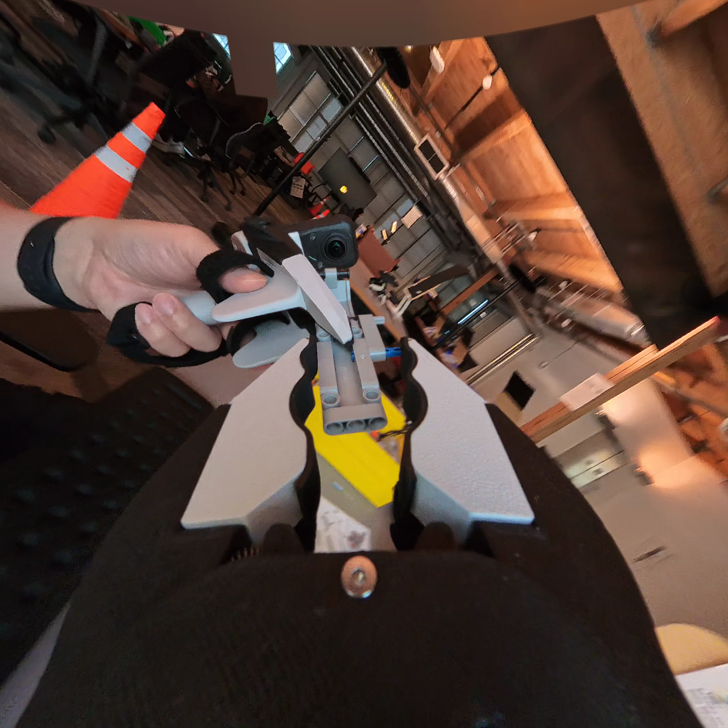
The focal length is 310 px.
Relative to the camera, the surface at (271, 452) sits at a depth of 3.0 inches.
Of the two, the orange cone seen at (106, 173) and the black mat seen at (78, 453), the one nearest the camera is the black mat.
The short blue pin seen at (390, 352) has a depth from the camera of 6.0 inches.
Along the camera's viewing axis, the surface at (720, 707) is 12.6 inches out.
Of the surface at (115, 499) and the surface at (191, 664), the one sitting further away is the surface at (115, 499).
The estimated depth of the surface at (601, 284) from the camera is 174.3 inches.
